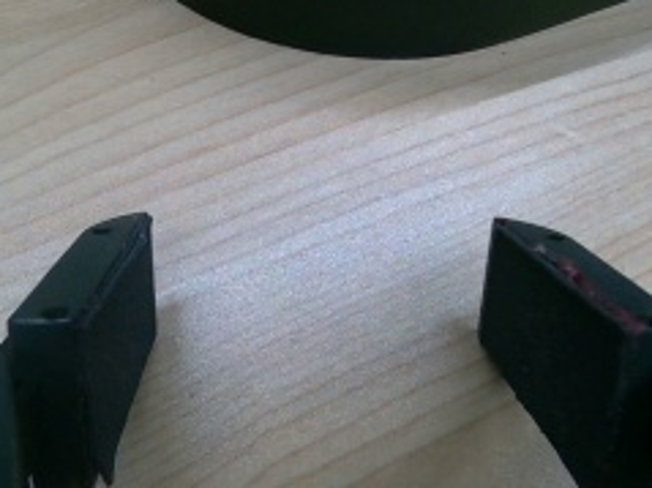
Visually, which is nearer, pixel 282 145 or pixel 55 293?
pixel 55 293

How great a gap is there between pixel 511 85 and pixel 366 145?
0.04 metres

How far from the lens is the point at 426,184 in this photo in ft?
0.41

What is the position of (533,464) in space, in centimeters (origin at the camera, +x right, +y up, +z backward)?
(3.3, -3.5, -10.0)

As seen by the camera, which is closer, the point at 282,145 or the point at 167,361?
the point at 167,361

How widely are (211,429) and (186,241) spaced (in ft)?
0.12

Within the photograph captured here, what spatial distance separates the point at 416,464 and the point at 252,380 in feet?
0.10

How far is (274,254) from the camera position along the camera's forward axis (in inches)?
4.44

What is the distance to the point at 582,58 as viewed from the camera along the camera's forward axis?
0.15 metres

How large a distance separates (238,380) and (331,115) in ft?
0.20

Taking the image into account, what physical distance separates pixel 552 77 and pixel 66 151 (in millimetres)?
111

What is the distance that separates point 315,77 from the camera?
0.14 m

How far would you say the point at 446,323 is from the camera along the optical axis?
11.0cm

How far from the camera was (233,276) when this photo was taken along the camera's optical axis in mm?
110

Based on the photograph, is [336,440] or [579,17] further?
[579,17]

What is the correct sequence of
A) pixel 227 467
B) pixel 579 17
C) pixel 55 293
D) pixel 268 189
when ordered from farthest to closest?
pixel 579 17, pixel 268 189, pixel 227 467, pixel 55 293

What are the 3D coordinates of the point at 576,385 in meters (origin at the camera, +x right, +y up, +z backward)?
(0.030, -0.017, -0.076)

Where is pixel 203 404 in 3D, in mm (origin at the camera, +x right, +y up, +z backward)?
(-21, -27, -98)

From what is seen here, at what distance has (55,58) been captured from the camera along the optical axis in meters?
0.13

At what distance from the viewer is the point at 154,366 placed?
10.0cm

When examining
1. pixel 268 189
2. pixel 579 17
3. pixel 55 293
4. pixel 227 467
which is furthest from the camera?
pixel 579 17

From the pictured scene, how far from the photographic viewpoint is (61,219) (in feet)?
0.36

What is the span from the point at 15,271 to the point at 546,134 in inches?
4.48
